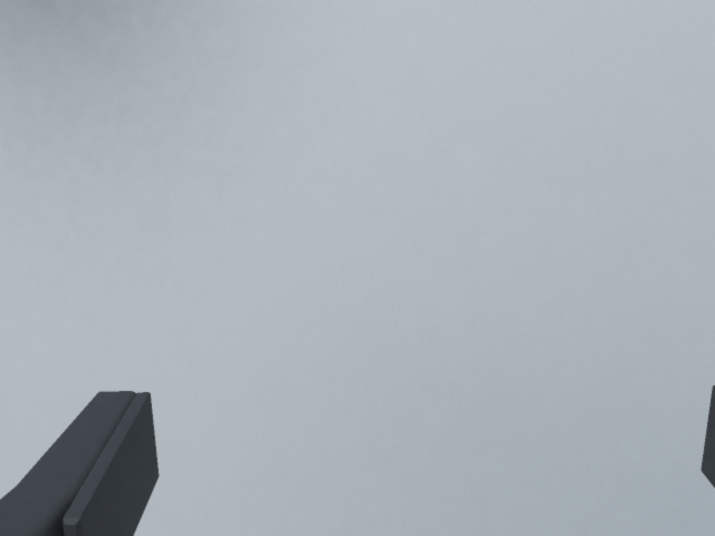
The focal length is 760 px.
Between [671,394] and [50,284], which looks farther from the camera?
[50,284]

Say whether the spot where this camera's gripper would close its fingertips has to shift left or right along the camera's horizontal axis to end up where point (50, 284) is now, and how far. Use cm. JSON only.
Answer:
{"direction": "left", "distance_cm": 9.8}

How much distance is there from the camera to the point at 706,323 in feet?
0.631

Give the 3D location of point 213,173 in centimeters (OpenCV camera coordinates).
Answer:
(-4.0, -2.6, 21.2)

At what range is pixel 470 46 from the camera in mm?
202

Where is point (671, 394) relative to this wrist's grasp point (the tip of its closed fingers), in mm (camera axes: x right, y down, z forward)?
(69, 9, 87)

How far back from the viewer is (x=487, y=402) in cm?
20.0

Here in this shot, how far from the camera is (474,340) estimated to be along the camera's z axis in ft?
0.658

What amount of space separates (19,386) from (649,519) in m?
0.176

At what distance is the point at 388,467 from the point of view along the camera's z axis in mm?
203

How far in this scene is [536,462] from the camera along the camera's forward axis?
198 millimetres

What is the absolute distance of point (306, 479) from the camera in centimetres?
20.6

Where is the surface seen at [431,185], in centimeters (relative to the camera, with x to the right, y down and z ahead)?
(2.0, -2.2, 20.3)

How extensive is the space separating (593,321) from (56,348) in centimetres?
14.9

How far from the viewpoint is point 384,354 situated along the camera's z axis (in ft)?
0.669

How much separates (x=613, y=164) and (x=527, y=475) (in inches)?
3.27

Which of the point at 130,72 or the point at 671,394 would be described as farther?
the point at 130,72

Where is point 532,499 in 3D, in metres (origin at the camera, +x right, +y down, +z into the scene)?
(0.045, 0.060, 0.198)

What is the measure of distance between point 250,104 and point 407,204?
52 millimetres

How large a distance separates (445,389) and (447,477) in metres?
0.023

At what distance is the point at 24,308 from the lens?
22.0 centimetres

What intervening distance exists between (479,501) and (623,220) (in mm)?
82

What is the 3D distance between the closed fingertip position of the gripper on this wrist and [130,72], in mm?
155
